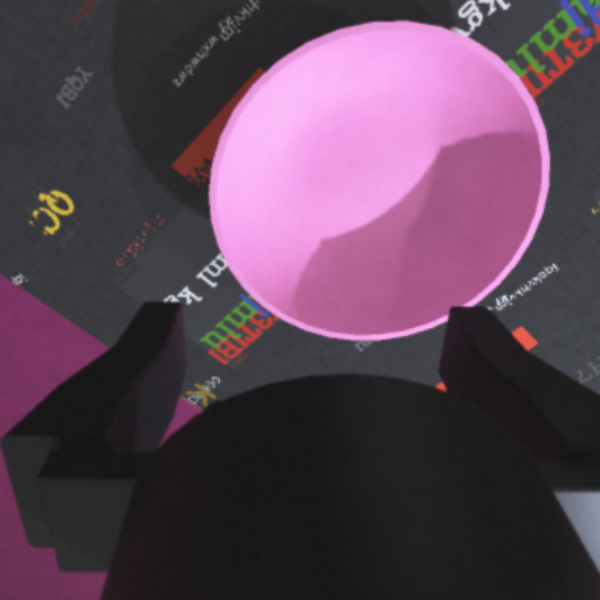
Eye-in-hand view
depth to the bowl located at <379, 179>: 24.5 cm
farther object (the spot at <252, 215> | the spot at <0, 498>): the spot at <0, 498>
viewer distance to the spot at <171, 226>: 25.8 cm
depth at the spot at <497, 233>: 23.9 cm
